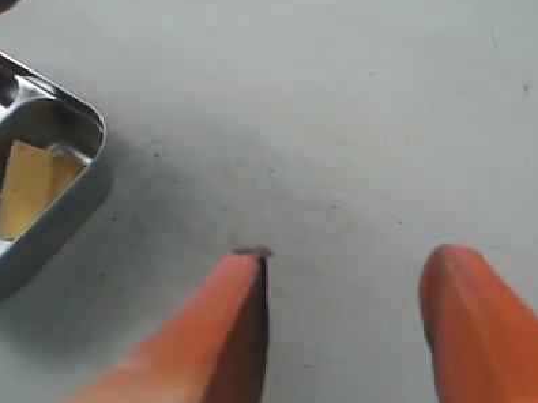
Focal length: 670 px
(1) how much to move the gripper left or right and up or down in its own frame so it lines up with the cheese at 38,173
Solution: 21.3 centimetres left / 12.5 centimetres down
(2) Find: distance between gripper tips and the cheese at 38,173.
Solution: 40.4 centimetres
